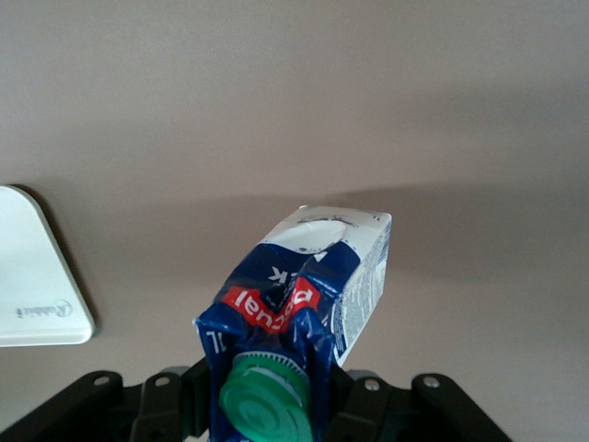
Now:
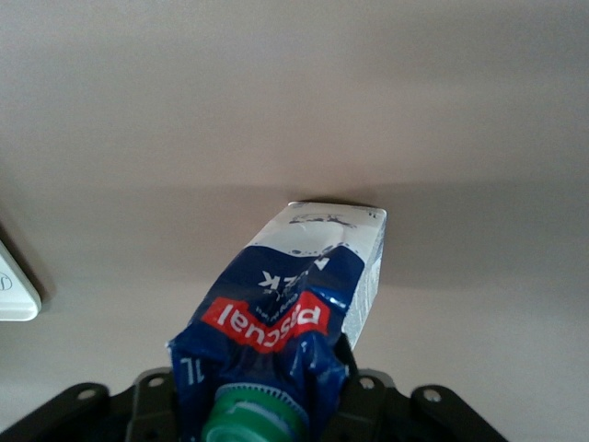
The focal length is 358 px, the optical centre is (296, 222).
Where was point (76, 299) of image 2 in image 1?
[127, 320]
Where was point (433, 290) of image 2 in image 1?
[429, 286]
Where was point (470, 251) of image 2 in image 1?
[453, 250]
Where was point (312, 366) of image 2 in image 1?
moved
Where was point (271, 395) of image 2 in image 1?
moved
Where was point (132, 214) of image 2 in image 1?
[182, 238]
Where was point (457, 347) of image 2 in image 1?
[455, 338]
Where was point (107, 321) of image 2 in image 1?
[151, 340]
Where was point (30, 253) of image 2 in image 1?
[92, 280]
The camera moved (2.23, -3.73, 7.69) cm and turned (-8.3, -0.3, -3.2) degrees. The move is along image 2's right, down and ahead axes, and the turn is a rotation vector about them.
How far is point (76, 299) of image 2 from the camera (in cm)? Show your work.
Same point in image 1: (127, 320)
Lens distortion: small
With the camera's turn undone = (127, 320) rotated by (8.3, 0.3, 3.2) degrees = (130, 257)
Shift in x = 130 - 76 = 54 px
Pixels from centre = 130 - 296 = -166 px
Depth = (focal length * move right - pixels from centre * move ahead) / shift = (358 * 2.23 - (-166) * 7.69) / 54 = (798.34 - (-1276.54)) / 54 = 2074.88 / 54 = 38.4 cm
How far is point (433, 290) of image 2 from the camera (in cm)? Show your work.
Same point in image 1: (429, 286)
Lens distortion: small
With the camera's turn undone = (429, 286) rotated by (8.3, 0.3, 3.2) degrees = (427, 241)
Shift in y = 241 - 290 = -49 px
Pixels from centre = 241 - 222 = 19 px
Depth = (focal length * move down - pixels from centre * move ahead) / shift = (358 * (-3.73) - 19 * 7.69) / (-49) = (-1335.34 - 146.11) / (-49) = -1481.45 / (-49) = 30.2 cm
